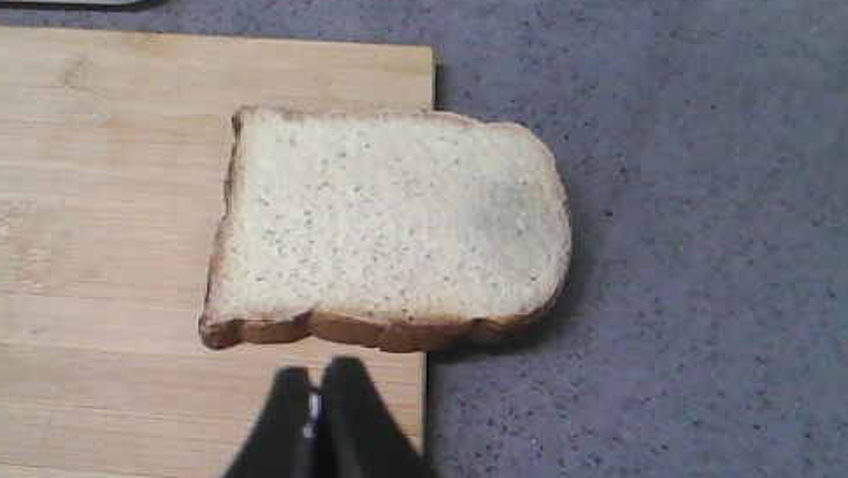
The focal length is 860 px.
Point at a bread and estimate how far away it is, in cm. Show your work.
Location: (388, 220)
Edges: (220, 228), (571, 235)
Span in pixels = sqrt((571 - 220)**2 + (235 - 228)**2) = 351 px
Real span ~ 13.7 cm
Depth = focal length * real span / span in pixels = 860 * 13.7 / 351 = 33.6 cm
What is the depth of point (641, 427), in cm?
32.1
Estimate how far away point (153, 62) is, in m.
0.42
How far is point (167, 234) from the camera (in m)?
0.36
